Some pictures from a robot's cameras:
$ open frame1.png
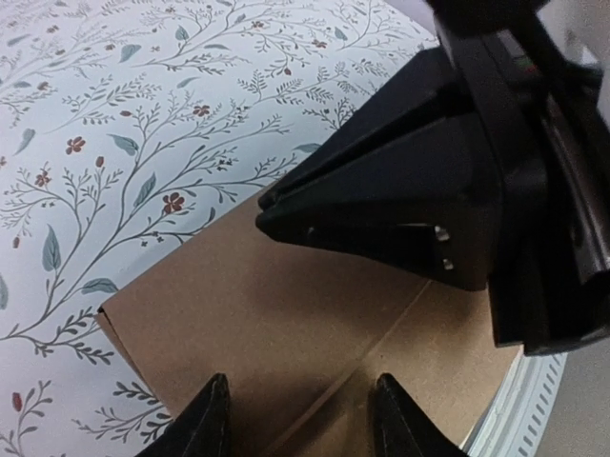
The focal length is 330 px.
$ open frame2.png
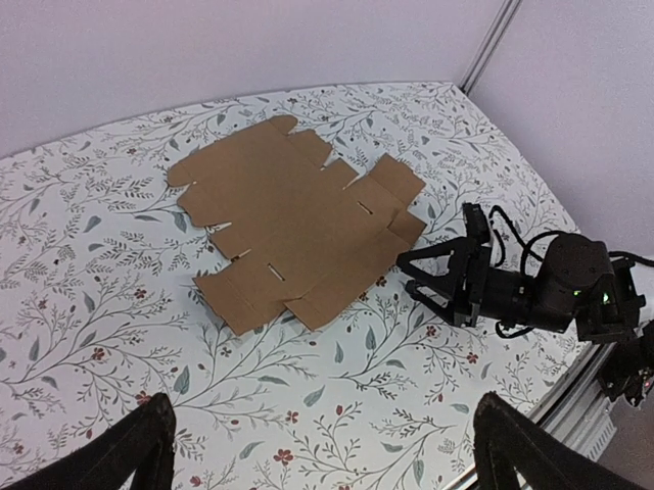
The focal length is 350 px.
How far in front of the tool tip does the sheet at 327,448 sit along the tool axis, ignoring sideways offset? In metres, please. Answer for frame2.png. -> About 0.147 meters, forward only.
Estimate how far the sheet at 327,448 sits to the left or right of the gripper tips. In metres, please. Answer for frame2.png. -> Something like 0.003 meters to the right.
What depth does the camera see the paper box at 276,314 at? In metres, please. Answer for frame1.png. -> Around 0.120 meters.
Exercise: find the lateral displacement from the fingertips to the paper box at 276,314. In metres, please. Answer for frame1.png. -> It comes to 0.010 meters to the left.
